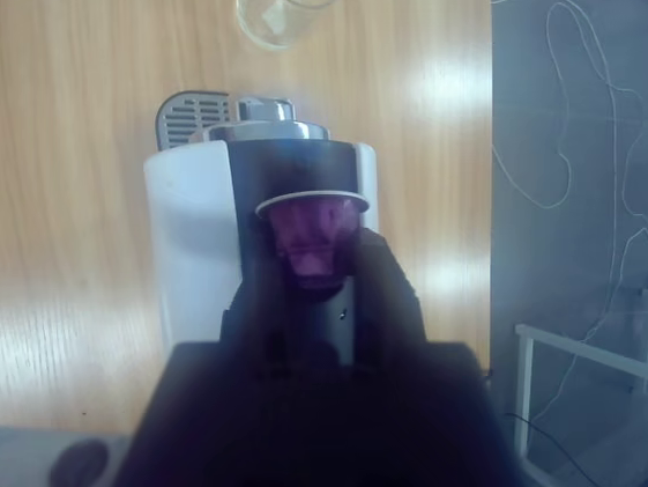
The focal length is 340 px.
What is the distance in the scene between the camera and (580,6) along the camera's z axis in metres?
1.683

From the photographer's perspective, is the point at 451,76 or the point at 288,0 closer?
the point at 288,0

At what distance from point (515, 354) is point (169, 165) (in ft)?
6.340

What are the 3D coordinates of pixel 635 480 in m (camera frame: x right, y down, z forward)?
(2.414, 1.825, 2.470)

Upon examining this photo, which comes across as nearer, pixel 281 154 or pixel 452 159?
pixel 281 154

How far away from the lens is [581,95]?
1.728m

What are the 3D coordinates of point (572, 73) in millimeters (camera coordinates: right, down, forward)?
(1188, -813, 1681)

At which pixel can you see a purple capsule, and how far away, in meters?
(312, 241), 0.106 meters

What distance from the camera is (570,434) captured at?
1.971m

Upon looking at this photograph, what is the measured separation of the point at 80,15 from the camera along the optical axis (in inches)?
10.49

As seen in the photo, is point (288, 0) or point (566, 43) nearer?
point (288, 0)

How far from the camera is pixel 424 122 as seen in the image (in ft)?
1.371

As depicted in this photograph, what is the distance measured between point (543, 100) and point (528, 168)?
317 mm

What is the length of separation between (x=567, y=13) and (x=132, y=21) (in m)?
2.079

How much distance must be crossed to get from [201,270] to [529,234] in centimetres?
182.5

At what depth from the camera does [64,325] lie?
274mm

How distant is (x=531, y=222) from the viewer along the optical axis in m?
1.638

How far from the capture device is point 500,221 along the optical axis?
5.069 ft
